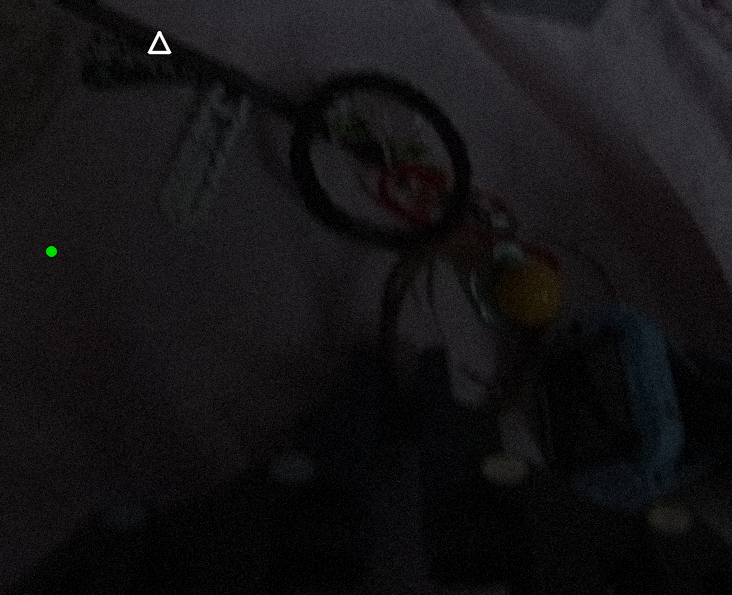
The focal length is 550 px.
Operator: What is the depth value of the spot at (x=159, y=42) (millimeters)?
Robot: 135 mm
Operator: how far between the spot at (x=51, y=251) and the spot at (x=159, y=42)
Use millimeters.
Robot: 69 mm
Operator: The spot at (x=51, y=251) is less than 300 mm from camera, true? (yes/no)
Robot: yes
